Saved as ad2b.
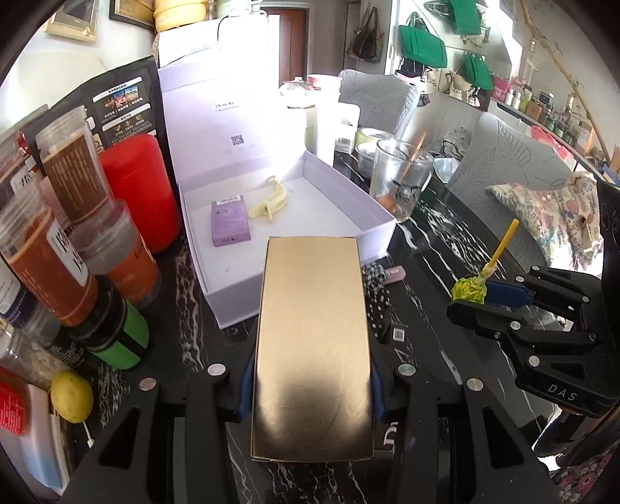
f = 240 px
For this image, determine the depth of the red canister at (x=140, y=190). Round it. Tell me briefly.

About 22 cm from the camera.

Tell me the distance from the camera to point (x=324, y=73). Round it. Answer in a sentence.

I'd estimate 250 cm.

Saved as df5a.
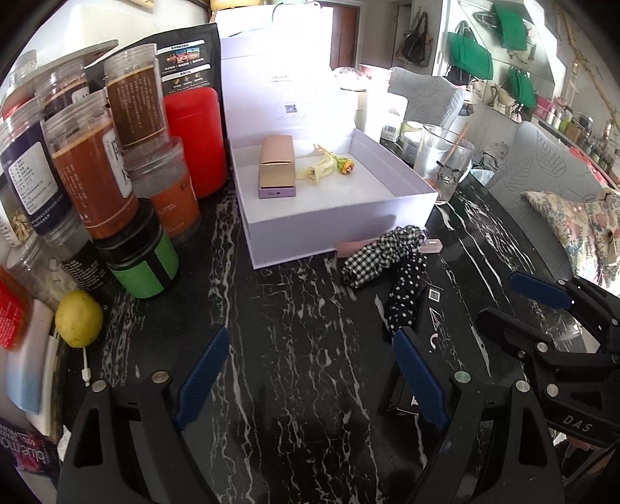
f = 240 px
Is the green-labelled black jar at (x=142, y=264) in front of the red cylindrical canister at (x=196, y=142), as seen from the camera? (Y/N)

Y

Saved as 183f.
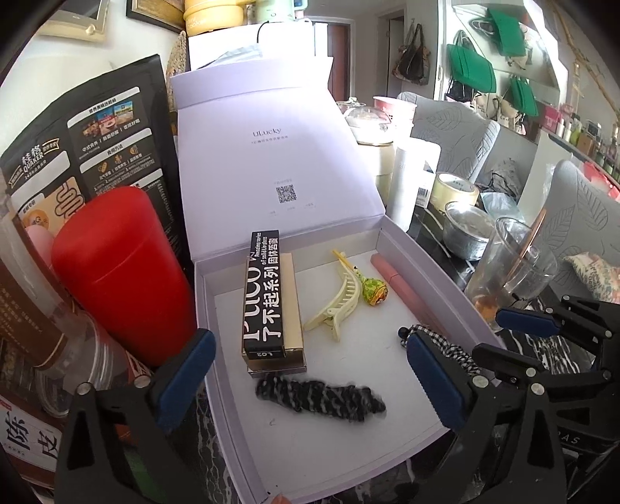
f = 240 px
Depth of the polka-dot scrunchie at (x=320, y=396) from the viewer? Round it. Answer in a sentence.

The depth is 16 cm.

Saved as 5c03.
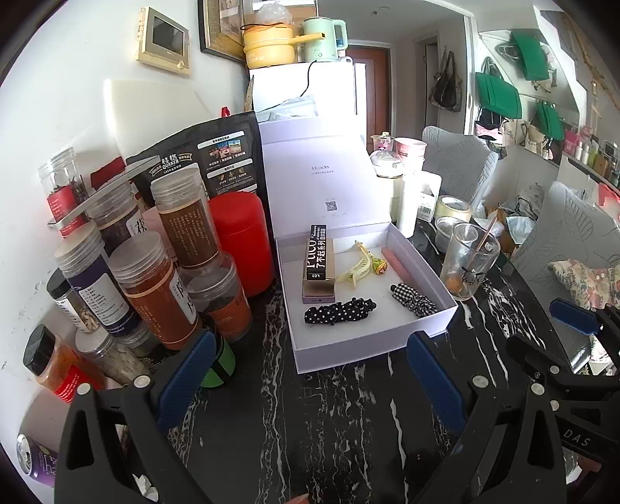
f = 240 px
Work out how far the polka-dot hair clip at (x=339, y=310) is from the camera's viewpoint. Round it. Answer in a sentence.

That's 32 cm.

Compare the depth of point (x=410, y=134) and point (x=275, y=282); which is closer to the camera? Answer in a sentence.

Point (x=275, y=282) is nearer.

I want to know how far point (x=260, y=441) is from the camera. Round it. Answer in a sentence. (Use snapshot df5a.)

It's 13 cm away.

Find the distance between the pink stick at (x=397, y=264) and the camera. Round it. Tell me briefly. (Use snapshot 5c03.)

Estimated at 40 cm.

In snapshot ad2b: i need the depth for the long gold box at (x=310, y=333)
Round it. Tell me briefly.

Around 9 cm.

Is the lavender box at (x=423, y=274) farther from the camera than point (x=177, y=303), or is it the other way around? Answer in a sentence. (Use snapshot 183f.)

My answer is the lavender box at (x=423, y=274).

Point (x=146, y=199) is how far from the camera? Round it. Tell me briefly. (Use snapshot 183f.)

14 cm, roughly.

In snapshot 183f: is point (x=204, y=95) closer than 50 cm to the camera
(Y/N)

Y

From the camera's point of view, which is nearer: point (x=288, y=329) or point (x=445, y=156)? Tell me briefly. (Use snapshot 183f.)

Should be point (x=288, y=329).

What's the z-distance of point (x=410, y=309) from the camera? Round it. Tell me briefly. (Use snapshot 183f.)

24 cm or so.

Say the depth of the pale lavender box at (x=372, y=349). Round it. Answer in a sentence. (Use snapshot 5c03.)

It's roughly 28 cm from the lens.

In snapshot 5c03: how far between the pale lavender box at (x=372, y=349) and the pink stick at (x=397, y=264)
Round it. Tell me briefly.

About 18 cm.

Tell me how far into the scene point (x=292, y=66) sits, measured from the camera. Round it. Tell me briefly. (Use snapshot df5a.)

Maybe 35 cm.

